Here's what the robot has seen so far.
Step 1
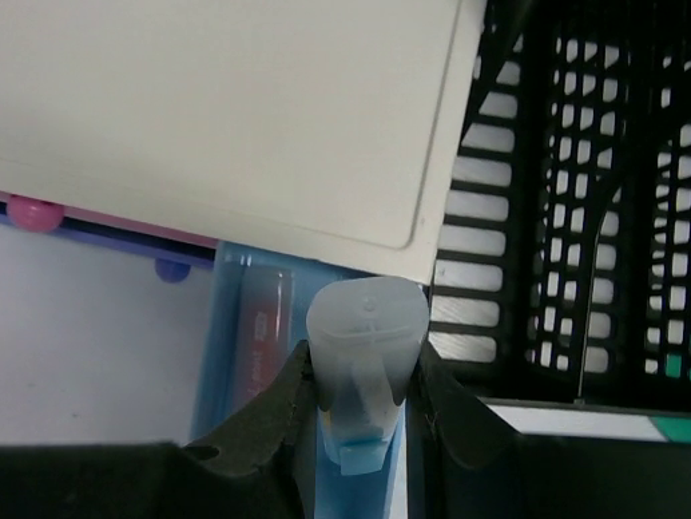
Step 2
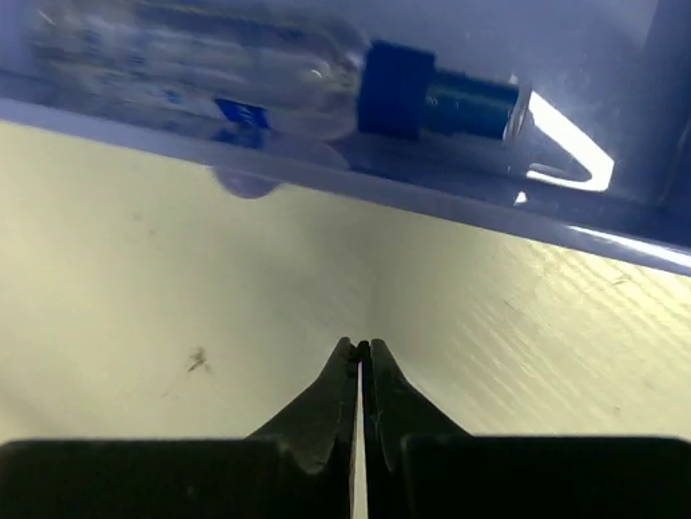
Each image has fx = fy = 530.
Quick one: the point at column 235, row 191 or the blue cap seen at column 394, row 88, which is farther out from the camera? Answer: The point at column 235, row 191 is more distant.
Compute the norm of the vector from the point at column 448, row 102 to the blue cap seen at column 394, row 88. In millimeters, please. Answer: Around 14 mm.
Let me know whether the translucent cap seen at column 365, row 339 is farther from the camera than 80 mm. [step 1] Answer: Yes
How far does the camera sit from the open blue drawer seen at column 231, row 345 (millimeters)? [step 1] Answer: I'd estimate 235 mm.
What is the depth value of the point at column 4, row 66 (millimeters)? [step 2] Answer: About 177 mm from the camera.
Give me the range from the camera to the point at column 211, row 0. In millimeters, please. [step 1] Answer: Approximately 181 mm.
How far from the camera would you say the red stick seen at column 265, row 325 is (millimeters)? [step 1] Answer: Roughly 239 mm from the viewpoint.
